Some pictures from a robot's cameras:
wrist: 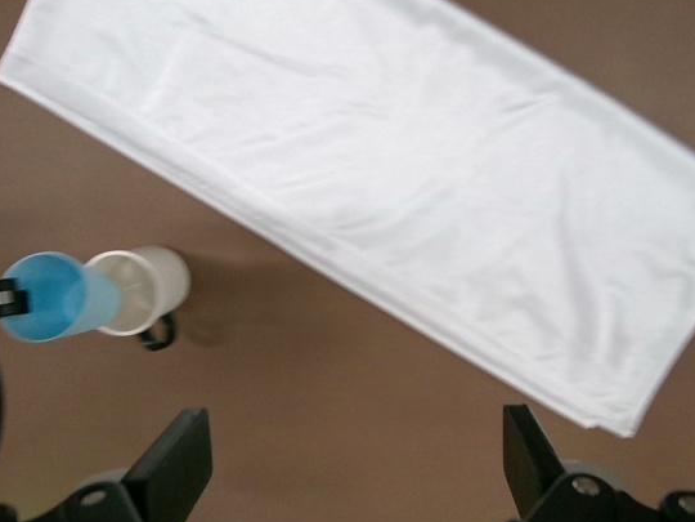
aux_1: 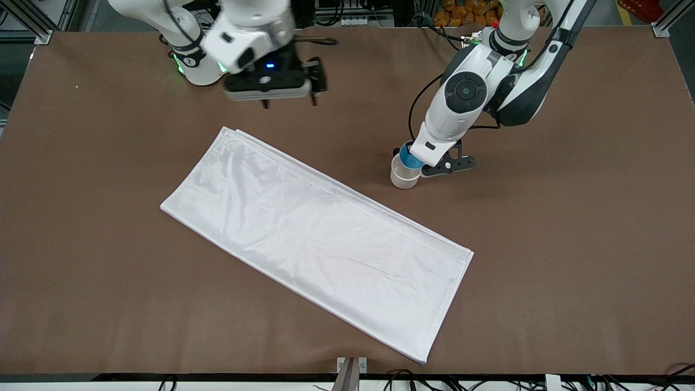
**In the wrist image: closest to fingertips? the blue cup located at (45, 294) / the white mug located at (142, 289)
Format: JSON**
{"value": "blue cup"}

